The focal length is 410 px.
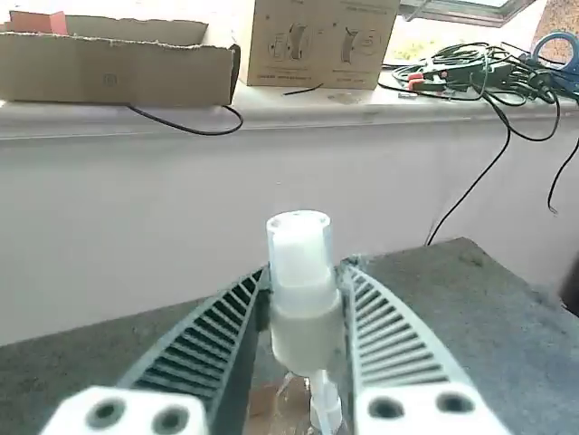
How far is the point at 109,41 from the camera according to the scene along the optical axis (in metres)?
0.308

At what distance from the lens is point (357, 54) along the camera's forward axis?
0.507 m

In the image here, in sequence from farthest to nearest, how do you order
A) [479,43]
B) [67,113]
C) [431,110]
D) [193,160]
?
[479,43] → [431,110] → [193,160] → [67,113]

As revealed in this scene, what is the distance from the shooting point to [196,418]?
0.238ft

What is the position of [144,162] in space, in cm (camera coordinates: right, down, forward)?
(-14.9, -5.6, 42.0)

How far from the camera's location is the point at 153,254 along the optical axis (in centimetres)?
47.6

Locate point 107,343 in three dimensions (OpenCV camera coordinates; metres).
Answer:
(-0.204, 0.142, 0.460)

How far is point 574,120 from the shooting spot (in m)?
0.753

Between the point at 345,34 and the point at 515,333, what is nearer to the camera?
the point at 345,34

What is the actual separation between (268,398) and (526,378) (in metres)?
0.324

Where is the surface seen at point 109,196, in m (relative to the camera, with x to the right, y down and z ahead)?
(-0.184, -0.021, 0.420)

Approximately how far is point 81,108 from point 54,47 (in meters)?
0.053

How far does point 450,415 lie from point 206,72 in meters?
0.329

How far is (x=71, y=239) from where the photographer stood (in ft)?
1.388

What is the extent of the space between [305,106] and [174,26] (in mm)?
161

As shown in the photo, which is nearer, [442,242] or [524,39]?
[442,242]

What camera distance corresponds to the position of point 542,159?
0.774 meters

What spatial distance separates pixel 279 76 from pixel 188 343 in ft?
1.414

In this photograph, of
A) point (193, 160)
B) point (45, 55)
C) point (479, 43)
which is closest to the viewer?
point (45, 55)

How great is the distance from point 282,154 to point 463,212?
0.408 metres

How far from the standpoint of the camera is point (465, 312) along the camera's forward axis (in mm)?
588

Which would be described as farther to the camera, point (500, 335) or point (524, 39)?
point (524, 39)

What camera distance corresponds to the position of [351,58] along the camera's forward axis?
506 millimetres
